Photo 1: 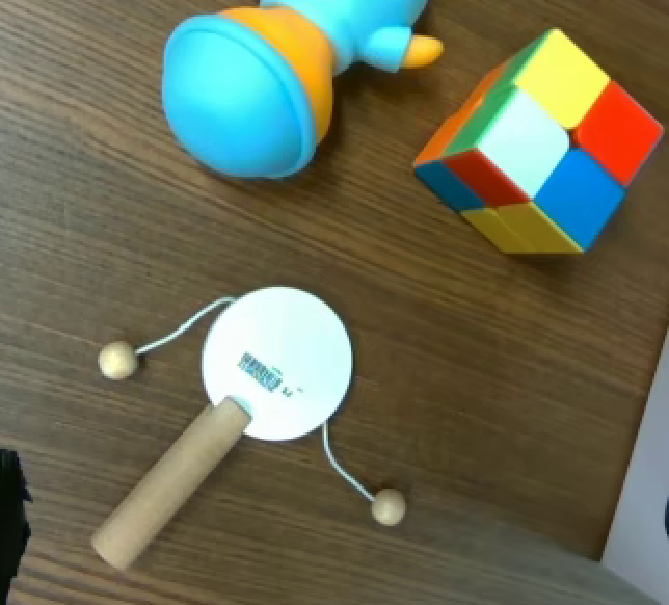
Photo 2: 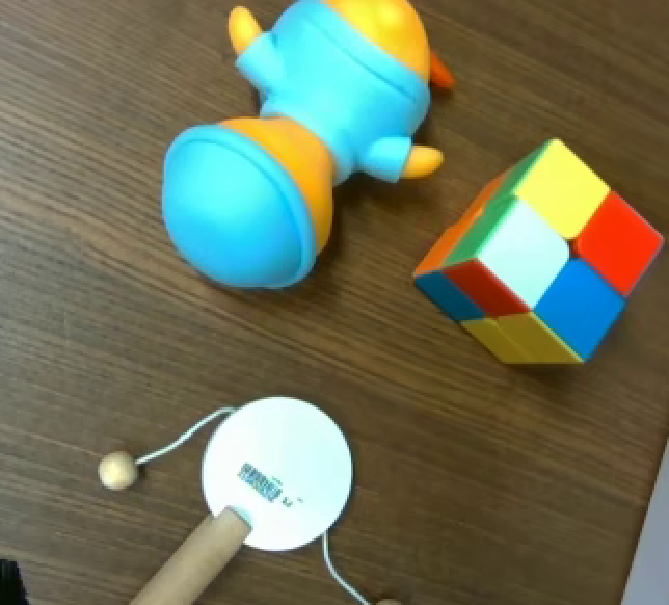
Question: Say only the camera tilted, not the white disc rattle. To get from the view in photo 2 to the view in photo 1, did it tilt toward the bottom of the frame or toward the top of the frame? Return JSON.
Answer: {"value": "toward the bottom of the frame"}

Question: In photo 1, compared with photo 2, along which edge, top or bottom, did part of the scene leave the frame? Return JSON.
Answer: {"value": "top"}

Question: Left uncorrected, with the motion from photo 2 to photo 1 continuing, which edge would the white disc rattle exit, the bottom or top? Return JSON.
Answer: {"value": "top"}

